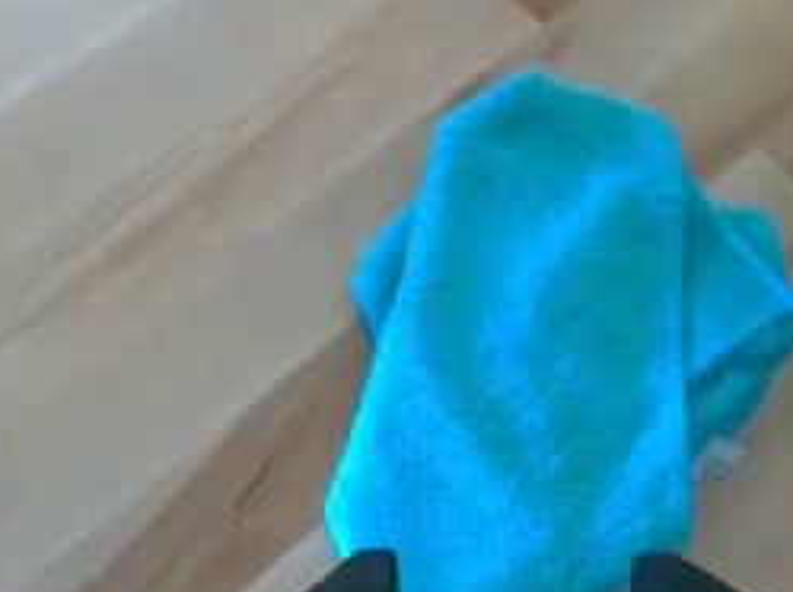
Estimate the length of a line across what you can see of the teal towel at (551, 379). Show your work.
Actual size: about 12.5 cm
Opposite edges: (358, 270), (693, 460)
Apparent size = sqrt((693 - 358)^2 + (460 - 270)^2) = 385 px
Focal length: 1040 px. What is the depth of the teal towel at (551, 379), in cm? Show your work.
Distance from the camera = focal length * actual size / apparent size = 1040 * 12.5 / 385 = 33.8 cm
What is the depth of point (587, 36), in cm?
39.3
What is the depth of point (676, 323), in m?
0.34
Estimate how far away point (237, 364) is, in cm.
33.9
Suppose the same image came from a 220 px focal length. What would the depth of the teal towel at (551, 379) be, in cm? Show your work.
Distance from the camera = focal length * actual size / apparent size = 220 * 12.5 / 385 = 7.1 cm
